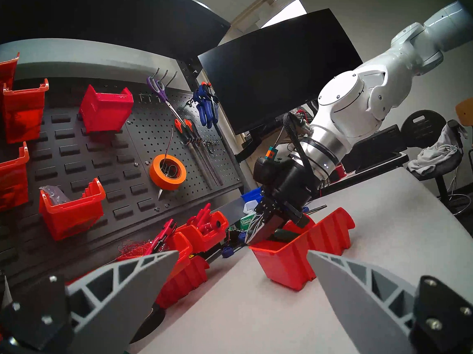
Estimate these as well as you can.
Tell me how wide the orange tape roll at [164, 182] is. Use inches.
Approximately 4.4 inches.
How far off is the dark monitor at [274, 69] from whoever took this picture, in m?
Approximately 0.723 meters.
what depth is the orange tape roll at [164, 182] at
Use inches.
Approximately 23.4 inches.
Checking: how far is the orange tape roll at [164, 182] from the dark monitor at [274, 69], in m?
Approximately 0.589 meters.
